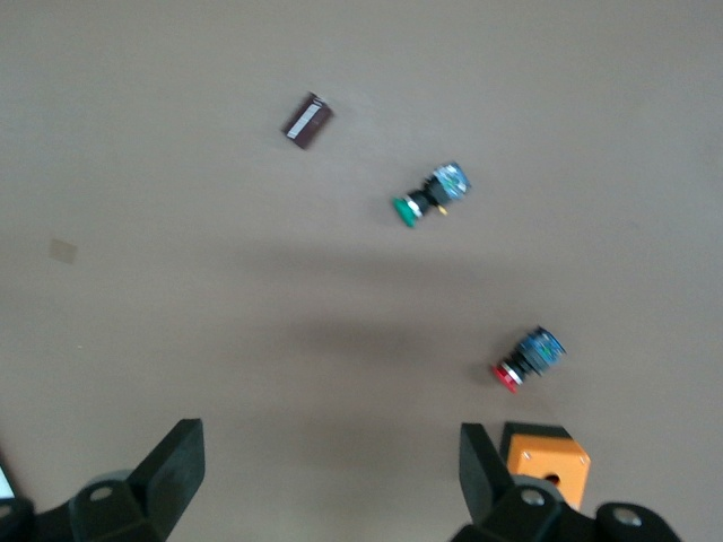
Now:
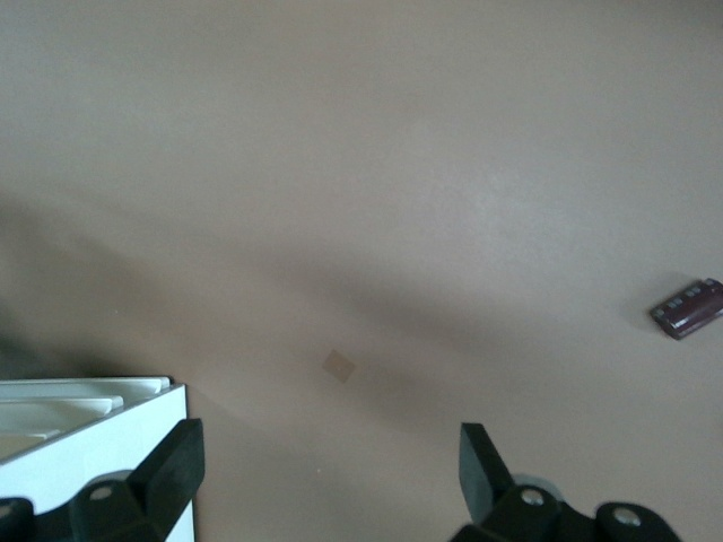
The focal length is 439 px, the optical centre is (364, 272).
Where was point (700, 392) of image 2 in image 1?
[337, 186]
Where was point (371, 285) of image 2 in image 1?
[63, 171]
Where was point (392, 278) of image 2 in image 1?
[79, 160]
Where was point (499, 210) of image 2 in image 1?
[146, 77]
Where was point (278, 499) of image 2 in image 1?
[55, 383]
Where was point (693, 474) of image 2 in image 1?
[350, 251]
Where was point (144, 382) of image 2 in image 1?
out of view
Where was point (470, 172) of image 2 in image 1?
[111, 48]
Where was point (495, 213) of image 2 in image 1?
[144, 81]
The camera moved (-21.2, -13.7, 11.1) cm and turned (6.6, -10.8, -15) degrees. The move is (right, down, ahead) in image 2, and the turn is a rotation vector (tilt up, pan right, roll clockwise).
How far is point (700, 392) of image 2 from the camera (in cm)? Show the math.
Match in image 1: (337, 186)
Lens distortion: small
Without the rotation = (337, 186) rotated by (-6.6, 10.8, 15) degrees = (436, 243)
Disparity in x = 436 - 700 = -264 px
Pixels from centre = 436 - 364 = 72 px
Depth = (focal length × move right - pixels from centre × move ahead) / disparity = (439 × (-21.2) - 72 × 11.1) / (-264) = (-9306.8 - 799.2) / (-264) = -10106 / (-264) = 38.3 cm
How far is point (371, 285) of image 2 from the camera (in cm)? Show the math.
Match in image 1: (63, 171)
Lens distortion: small
Without the rotation = (63, 171) rotated by (-6.6, 10.8, 15) degrees = (202, 174)
Disparity in x = 202 - 371 = -169 px
Pixels from centre = 202 - 364 = -162 px
Depth = (focal length × move right - pixels from centre × move ahead) / disparity = (439 × (-21.2) - (-162) × 11.1) / (-169) = (-9306.8 - (-1798.2)) / (-169) = -7508.6 / (-169) = 44.4 cm
